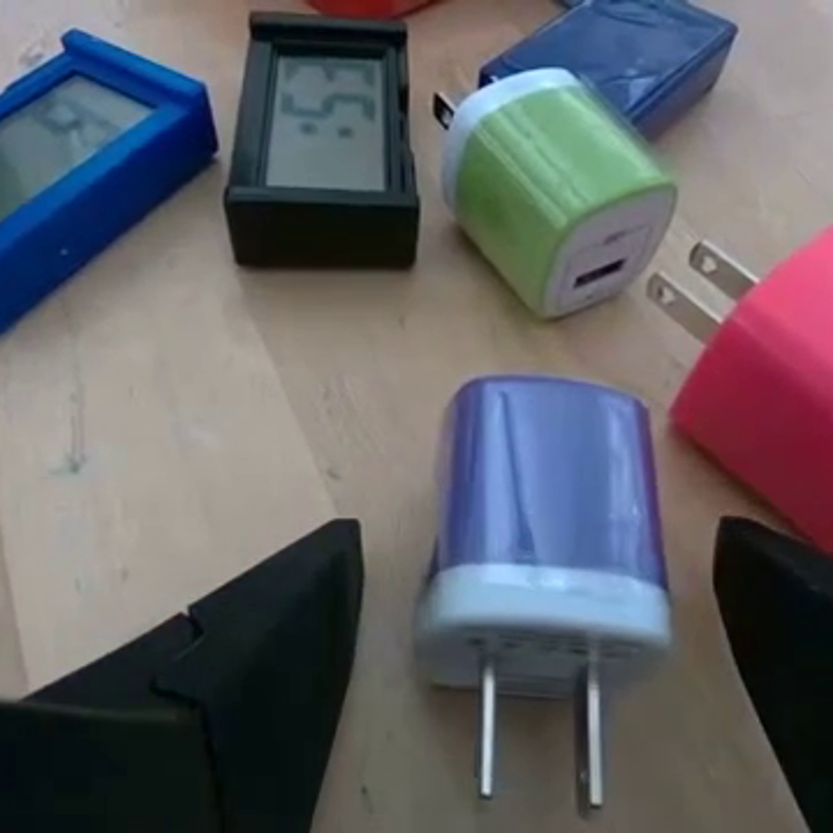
Turning the picture a quarter turn counterclockwise, is the blue display clock seen at (12, 172) then above or below the purple plug adapter seen at (547, 533)?
Below.
If we cropped this photo down to only its left half, would the blue display clock seen at (12, 172) still be in it?
Yes.
If you crop this photo from the top edge downward, is the purple plug adapter seen at (547, 533) the last of the two to be cut away, compared with the black display clock seen at (325, 135)?
Yes.
Counting objects from the left edge of the photo, would the black display clock seen at (325, 135) be counted before the purple plug adapter seen at (547, 533)?
Yes.
Once the photo is flipped left to right, which side of the frame holds the green plug adapter seen at (558, 190), right or left?
Left.
If the camera moved only as far as the purple plug adapter seen at (547, 533) is away, would it still fall short of the black display clock seen at (325, 135)?
Yes.
